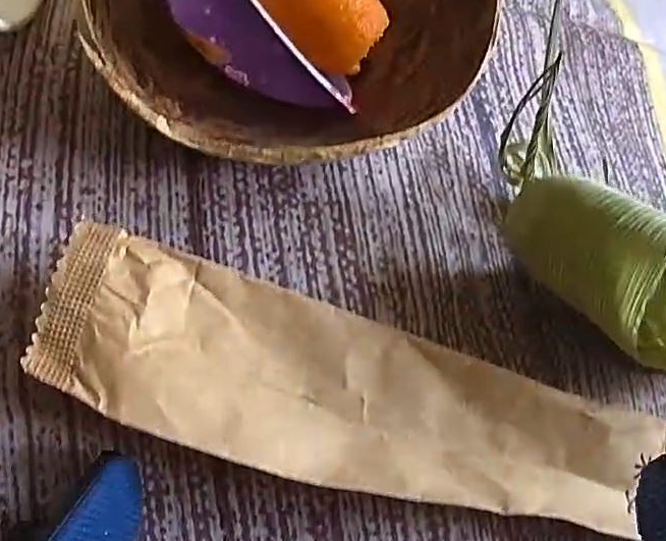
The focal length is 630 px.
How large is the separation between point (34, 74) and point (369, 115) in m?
0.08

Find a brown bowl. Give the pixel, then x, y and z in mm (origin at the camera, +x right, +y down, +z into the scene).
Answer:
(403, 93), at (17, -43, 147)

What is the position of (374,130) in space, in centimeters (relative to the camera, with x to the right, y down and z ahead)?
(0.9, -3.1, 13.8)

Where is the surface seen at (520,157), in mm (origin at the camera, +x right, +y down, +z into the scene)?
(55, -34, 177)

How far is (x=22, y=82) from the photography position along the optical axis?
136 millimetres

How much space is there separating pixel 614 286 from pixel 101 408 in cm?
10.3

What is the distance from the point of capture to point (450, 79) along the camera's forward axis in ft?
0.47

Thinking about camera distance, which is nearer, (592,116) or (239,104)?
(239,104)

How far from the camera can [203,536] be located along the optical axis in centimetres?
11.6

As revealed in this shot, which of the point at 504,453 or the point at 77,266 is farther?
the point at 504,453

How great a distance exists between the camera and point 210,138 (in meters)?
0.13

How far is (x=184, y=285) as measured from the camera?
0.12 metres

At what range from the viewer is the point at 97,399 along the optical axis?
10.4 cm

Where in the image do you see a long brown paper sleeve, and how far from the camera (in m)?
[362, 393], 0.128 m

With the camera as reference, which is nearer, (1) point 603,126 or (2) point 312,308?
(2) point 312,308

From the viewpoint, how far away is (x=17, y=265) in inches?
4.86

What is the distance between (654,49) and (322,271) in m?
0.18

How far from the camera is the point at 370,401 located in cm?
12.8

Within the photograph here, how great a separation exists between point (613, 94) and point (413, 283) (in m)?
0.12
